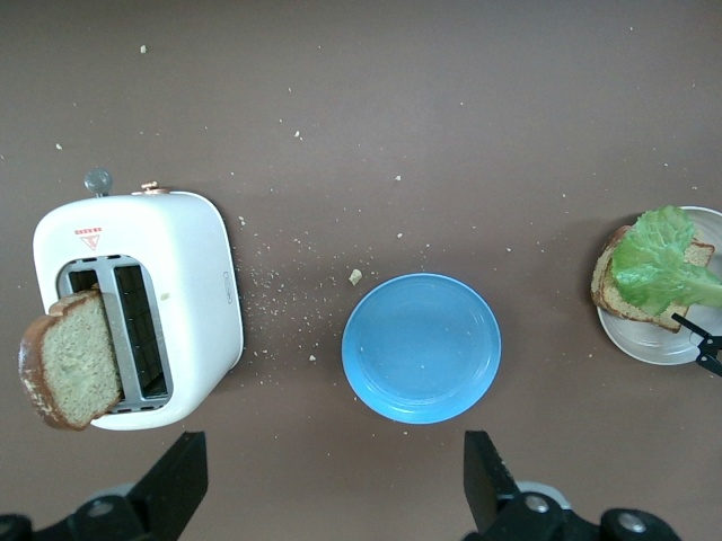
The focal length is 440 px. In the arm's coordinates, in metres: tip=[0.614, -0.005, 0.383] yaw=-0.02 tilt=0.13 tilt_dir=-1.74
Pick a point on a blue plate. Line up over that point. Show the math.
Blue plate: pixel (422, 338)
Where the gripper would land: (362, 258)
Gap right in the image ≈ 0.075 m
Gap up in the image ≈ -0.104 m
Image right, in the arm's axes = (cos(yaw), sin(yaw)) = (cos(-0.02), sin(-0.02)) = (1.000, -0.020)
Image up, in the arm's axes = (-sin(yaw), cos(yaw)) = (0.020, 1.000)
Move = gap right × image right + gap up × image up = 0.075 × (1.000, -0.020) + (-0.104) × (0.020, 1.000) = (0.073, -0.105) m
Goal = tip + move = (0.614, -0.005) + (0.073, -0.105) = (0.687, -0.110) m
Distance to move = √(0.073² + (-0.105)²) = 0.128 m
Lined up already (within 0.02 m)? 0.128 ≥ 0.02, so no
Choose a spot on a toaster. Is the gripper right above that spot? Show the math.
Toaster: pixel (151, 247)
Where the gripper would land: (362, 258)
Gap right in the image ≈ -0.180 m
Gap up in the image ≈ 0.041 m
Image right, in the arm's axes = (cos(yaw), sin(yaw)) = (cos(-0.02), sin(-0.02)) = (1.000, -0.020)
Image up, in the arm's axes = (-sin(yaw), cos(yaw)) = (0.020, 1.000)
Move = gap right × image right + gap up × image up = -0.180 × (1.000, -0.020) + 0.041 × (0.020, 1.000) = (-0.179, 0.045) m
Goal = tip + move = (0.614, -0.005) + (-0.179, 0.045) = (0.435, 0.040) m
Distance to move = √((-0.179)² + 0.045²) = 0.185 m
Lined up (within 0.02 m)? 0.185 ≥ 0.02, so no
